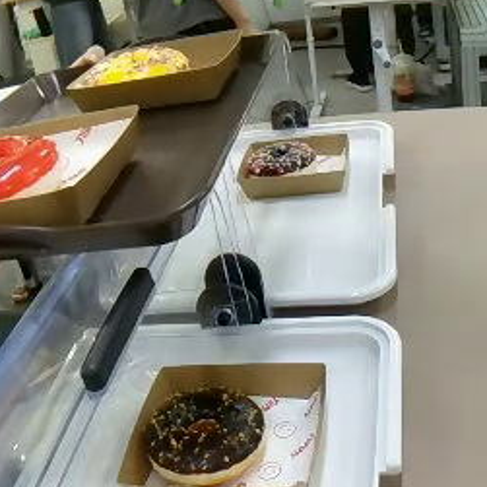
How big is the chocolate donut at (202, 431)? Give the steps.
Real size ≈ 9.2 cm
Opposite edges: (142, 436), (262, 436)
Size in pixels = 262 - 142 = 120 px
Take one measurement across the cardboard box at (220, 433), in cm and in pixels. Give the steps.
Real size ≈ 14.7 cm
Opposite edges: (132, 433), (323, 433)
Size in pixels = 323 - 132 = 191 px
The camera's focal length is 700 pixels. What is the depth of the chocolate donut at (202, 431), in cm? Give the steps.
Depth = focal length * real size / size in pixels = 700 * 9.2 / 120 = 53.7 cm
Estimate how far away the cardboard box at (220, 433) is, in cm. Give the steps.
Depth = focal length * real size / size in pixels = 700 * 14.7 / 191 = 53.9 cm
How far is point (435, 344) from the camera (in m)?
0.621
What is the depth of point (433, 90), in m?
2.708
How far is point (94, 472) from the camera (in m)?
0.530
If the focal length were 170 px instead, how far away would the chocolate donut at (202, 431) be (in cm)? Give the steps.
Depth = focal length * real size / size in pixels = 170 * 9.2 / 120 = 13.0 cm
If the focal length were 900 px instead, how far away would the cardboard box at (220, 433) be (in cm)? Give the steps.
Depth = focal length * real size / size in pixels = 900 * 14.7 / 191 = 69.3 cm
